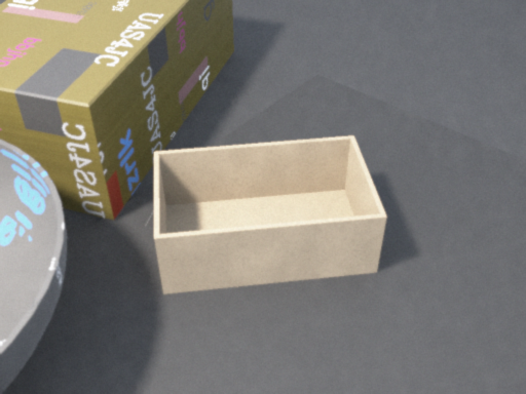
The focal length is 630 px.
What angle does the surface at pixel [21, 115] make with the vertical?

~0 degrees.

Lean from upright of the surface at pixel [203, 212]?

~90 degrees.

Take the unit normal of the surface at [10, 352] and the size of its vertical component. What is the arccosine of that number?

~87 degrees.

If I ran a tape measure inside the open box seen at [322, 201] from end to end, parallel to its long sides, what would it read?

~8.1 centimetres.

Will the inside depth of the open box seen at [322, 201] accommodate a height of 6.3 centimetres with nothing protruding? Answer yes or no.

No.

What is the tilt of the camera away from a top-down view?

~48 degrees.

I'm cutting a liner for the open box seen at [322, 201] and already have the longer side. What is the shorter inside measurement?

~4.7 centimetres.

